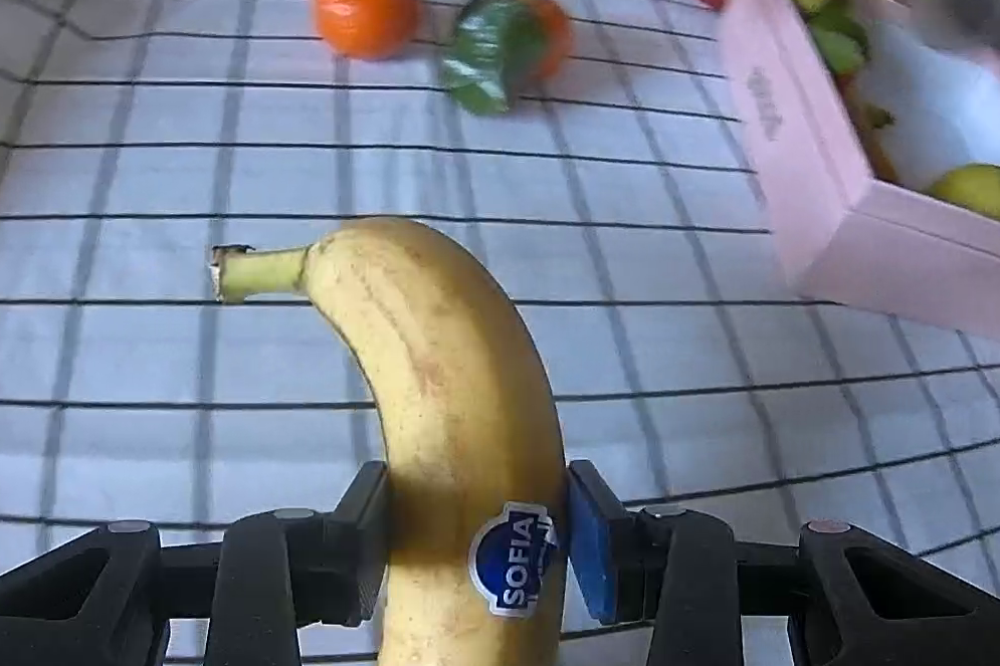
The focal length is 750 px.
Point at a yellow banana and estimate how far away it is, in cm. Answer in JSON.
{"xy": [439, 358], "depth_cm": 14.9}
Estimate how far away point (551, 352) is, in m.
0.26
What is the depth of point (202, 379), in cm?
22.3
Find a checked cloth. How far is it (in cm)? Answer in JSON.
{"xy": [66, 235], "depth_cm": 24.3}
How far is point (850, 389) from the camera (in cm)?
27.3
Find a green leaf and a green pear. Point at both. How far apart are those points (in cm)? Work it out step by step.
Green leaf: pixel (516, 39), depth ≈ 30.4 cm
Green pear: pixel (978, 192), depth ≈ 28.8 cm
Difference in the image plane ≈ 22.3 cm
Depth difference = 30.4 - 28.8 = 1.6 cm
Distance = √(difference in the image plane² + depth difference²) = √(22.3² + 1.6²) = 22.4 cm
